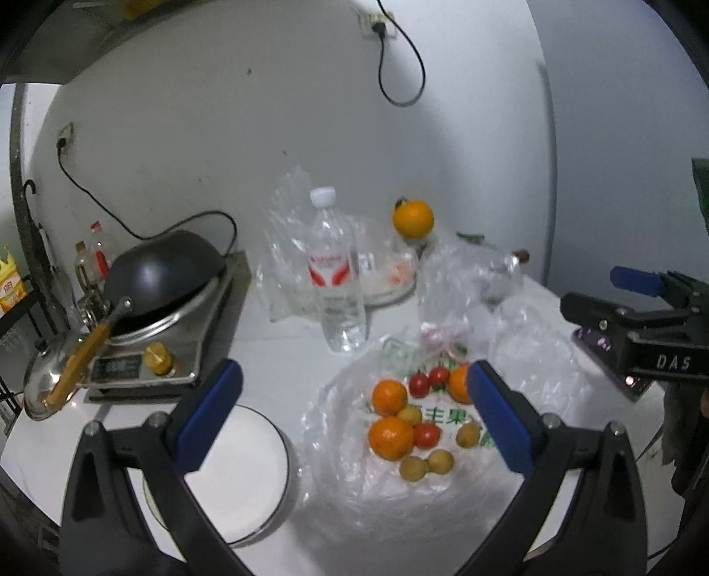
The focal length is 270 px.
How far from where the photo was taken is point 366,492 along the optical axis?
19.4cm

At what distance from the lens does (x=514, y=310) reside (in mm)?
313

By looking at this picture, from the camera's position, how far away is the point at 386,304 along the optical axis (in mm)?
491

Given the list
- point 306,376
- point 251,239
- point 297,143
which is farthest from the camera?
point 251,239

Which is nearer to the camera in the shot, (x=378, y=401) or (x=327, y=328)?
(x=378, y=401)

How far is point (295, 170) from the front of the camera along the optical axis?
18.31 inches

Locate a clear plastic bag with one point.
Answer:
[355,479]

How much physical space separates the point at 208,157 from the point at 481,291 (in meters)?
0.653

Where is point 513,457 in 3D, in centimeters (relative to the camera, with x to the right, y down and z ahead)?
(5.2, 5.5, 6.3)

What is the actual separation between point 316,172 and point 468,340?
20.04 inches

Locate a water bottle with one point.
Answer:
[337,275]

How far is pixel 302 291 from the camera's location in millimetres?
435

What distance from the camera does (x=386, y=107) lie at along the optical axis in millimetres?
558

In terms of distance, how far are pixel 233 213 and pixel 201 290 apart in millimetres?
265

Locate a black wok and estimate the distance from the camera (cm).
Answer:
[164, 270], 39.9 cm

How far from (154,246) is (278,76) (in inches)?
18.72

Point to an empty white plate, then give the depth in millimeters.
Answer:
[248,470], 218 millimeters

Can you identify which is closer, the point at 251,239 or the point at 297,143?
the point at 297,143

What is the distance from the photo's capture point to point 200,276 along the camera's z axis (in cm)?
44.9

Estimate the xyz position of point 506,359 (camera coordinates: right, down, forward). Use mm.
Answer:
(201, 95, 304)

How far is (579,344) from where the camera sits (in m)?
0.296
